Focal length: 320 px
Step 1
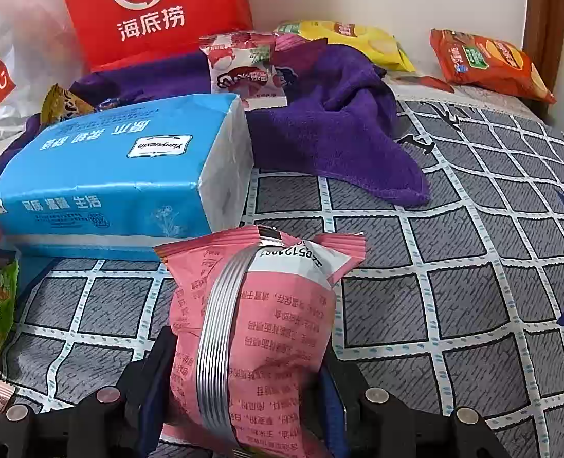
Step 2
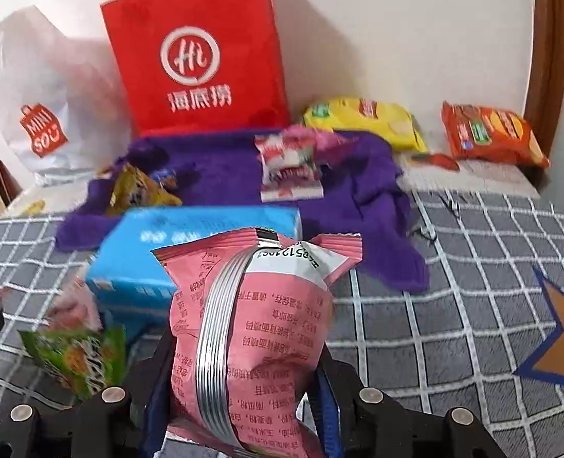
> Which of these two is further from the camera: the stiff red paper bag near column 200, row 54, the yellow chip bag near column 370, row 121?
Looks like the yellow chip bag.
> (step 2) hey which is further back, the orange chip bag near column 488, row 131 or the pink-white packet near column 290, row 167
The orange chip bag is the farther one.
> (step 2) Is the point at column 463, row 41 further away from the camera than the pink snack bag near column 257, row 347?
yes
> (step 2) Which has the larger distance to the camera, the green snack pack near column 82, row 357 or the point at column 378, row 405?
The green snack pack near column 82, row 357, I'd say.
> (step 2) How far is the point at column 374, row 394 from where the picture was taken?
The camera is 7.6 centimetres from the point at column 374, row 394.
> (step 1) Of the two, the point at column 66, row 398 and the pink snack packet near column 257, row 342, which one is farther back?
Farther: the point at column 66, row 398
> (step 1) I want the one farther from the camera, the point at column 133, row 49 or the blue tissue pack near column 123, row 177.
The point at column 133, row 49, by depth.
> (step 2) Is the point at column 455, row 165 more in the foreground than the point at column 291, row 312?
no
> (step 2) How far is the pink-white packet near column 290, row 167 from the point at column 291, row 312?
Around 25.2 centimetres, point to point.
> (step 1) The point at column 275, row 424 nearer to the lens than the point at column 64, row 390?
yes
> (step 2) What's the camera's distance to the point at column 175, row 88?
Looks like 40.3 centimetres.
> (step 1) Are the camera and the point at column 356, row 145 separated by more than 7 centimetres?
yes
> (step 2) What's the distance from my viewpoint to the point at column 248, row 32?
34.4 centimetres or so.
